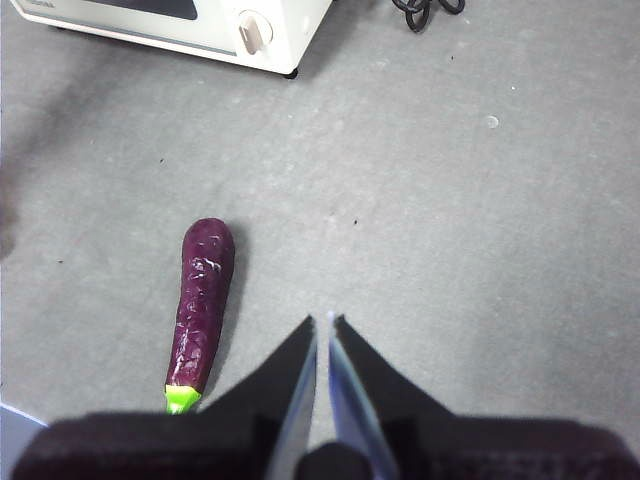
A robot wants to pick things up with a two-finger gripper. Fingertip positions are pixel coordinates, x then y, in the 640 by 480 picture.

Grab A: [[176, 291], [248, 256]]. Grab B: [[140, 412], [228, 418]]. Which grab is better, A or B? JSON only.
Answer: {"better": "A", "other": "slips"}

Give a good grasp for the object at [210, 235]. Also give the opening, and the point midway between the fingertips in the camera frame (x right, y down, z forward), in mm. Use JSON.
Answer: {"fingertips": [[175, 311], [238, 309]], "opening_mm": 53, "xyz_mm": [-101, 60, 376]}

